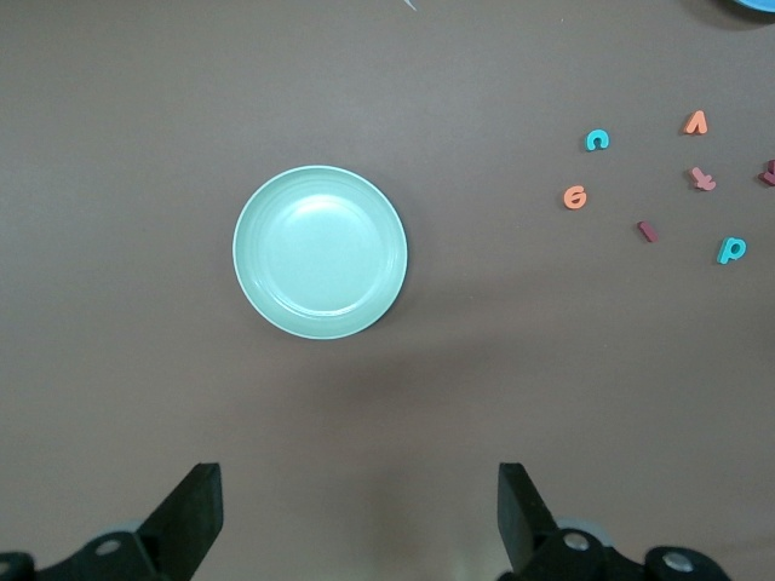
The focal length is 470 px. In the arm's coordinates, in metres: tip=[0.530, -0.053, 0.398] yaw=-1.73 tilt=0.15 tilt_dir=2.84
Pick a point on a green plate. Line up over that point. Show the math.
Green plate: pixel (319, 235)
Where the gripper would land: (389, 271)
Error right in the picture ≈ -0.080 m
Error up in the picture ≈ 0.043 m
Picture right, in the arm's axes = (cos(yaw), sin(yaw)) = (cos(-1.73), sin(-1.73)) = (-0.159, -0.987)
Picture up, in the arm's axes = (-sin(yaw), cos(yaw)) = (0.987, -0.159)
Move = error right × picture right + error up × picture up = -0.080 × (-0.159, -0.987) + 0.043 × (0.987, -0.159) = (0.055, 0.072) m
Target = tip + move = (0.530, -0.053) + (0.055, 0.072) = (0.585, 0.019) m
Length of the move = √(0.055² + 0.072²) = 0.091 m
Already lined up (within 0.02 m)? 0.091 ≥ 0.02, so no
